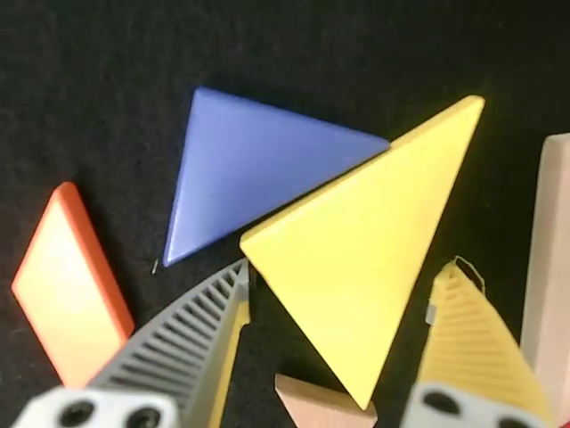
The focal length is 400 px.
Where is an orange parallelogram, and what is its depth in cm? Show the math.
Position in the image: (62, 285)
Opposite edges: (21, 306), (110, 268)
Apparent size = √((110 − 21)² + (306 − 268)²) = 97 px
True size ≈ 2.8 cm
Depth = focal length × true size / apparent size = 400 × 2.8 / 97 = 11.5 cm
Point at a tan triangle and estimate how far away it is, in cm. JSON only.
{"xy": [321, 413], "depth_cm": 13.0}
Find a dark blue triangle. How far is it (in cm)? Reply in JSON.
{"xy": [241, 164], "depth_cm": 10.2}
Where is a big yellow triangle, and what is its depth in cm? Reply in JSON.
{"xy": [383, 224], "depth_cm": 11.0}
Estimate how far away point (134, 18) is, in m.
0.10
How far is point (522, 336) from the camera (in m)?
0.13
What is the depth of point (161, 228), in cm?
11.9
